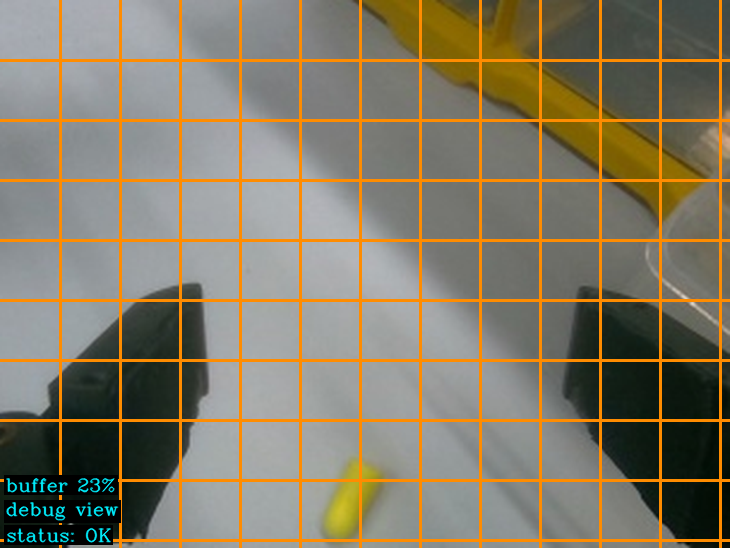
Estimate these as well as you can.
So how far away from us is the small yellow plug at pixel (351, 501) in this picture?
approximately 15.9 centimeters
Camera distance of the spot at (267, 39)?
approximately 28.8 centimeters
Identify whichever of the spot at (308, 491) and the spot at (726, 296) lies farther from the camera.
the spot at (308, 491)
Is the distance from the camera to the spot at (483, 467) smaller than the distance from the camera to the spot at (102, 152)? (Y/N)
Y
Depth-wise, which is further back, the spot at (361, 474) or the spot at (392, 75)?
the spot at (392, 75)
